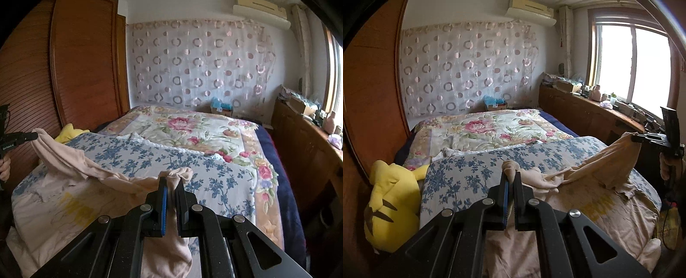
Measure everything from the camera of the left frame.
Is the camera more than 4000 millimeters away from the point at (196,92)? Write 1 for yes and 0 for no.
0
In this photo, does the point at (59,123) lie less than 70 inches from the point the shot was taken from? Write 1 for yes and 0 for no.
1
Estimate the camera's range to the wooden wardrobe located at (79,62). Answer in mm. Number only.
771
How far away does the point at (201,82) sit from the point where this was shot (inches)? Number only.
75
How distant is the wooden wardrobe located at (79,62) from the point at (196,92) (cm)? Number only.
161
